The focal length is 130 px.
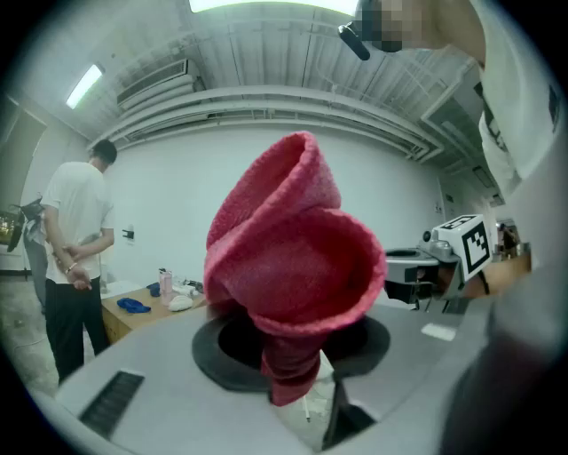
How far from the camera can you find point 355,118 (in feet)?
3.69

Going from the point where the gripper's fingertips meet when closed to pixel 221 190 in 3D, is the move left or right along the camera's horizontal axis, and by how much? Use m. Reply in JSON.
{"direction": "left", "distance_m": 0.701}

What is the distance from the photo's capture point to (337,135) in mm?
1445

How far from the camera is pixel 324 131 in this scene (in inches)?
56.96

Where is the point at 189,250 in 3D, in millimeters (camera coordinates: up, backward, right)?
(-256, -1262, -1040)

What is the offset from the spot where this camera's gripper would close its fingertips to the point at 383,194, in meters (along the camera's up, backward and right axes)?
(0.439, -1.252, 1.161)

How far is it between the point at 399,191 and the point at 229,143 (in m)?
2.22

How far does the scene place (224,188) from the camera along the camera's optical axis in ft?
4.42

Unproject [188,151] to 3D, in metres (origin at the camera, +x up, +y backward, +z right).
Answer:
(1.001, -1.418, -1.290)

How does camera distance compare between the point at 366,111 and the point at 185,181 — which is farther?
the point at 185,181

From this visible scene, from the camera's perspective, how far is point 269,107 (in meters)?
1.11

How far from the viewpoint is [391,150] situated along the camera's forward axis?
1.45 m

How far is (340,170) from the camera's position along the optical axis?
1.39 metres

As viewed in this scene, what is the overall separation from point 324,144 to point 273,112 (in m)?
0.71

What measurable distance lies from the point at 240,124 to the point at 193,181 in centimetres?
94.7

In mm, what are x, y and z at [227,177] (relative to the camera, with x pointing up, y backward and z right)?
(545, -1363, -638)

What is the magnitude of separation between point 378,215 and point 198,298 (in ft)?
6.57

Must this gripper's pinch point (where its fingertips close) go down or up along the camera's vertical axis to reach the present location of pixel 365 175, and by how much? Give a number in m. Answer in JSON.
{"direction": "up", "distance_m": 0.656}

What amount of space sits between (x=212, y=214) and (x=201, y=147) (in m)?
0.95

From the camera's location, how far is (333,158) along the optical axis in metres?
1.41

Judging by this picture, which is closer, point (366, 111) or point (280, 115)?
point (366, 111)

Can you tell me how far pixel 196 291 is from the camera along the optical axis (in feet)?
3.36

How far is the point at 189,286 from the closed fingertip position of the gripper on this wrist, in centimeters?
144.1

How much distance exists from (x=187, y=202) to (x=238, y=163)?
2.401 feet
